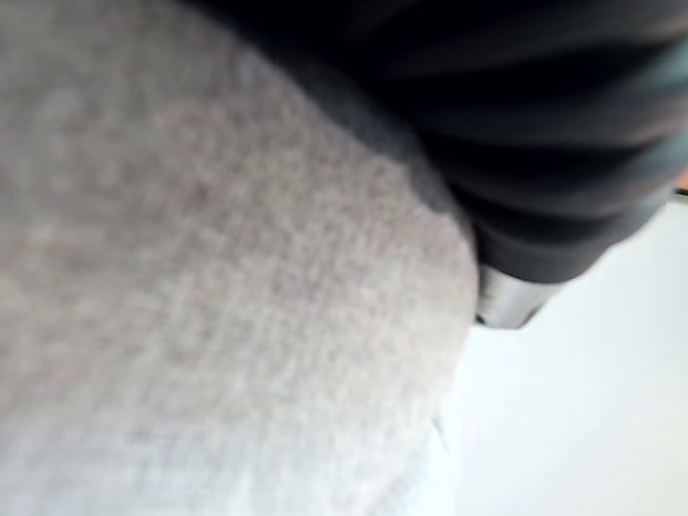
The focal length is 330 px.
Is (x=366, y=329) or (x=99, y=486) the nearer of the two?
(x=99, y=486)

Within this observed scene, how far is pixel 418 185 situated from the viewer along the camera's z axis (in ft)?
0.21

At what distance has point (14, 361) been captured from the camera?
0.04m

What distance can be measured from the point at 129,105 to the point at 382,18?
34mm

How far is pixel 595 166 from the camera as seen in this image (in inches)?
1.84

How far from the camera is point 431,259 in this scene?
0.213ft

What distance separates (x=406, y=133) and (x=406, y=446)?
63 mm

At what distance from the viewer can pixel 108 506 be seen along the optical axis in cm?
3.9

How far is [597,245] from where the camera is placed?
0.06 metres

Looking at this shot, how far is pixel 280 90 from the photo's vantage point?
0.167 feet

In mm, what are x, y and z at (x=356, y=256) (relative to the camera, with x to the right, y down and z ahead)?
(2, 0, 59)

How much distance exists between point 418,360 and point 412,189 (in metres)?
0.03

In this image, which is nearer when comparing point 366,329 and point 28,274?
point 28,274

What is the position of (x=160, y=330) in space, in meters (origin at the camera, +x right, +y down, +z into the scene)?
(-0.024, 0.010, 0.045)

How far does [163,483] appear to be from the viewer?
42 mm

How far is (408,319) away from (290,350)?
23 millimetres

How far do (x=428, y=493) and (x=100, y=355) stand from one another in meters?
0.07

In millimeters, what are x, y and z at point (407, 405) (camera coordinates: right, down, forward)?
(13, 31, 68)

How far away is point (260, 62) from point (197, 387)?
4.6 centimetres

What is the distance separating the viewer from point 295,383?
2.09 inches
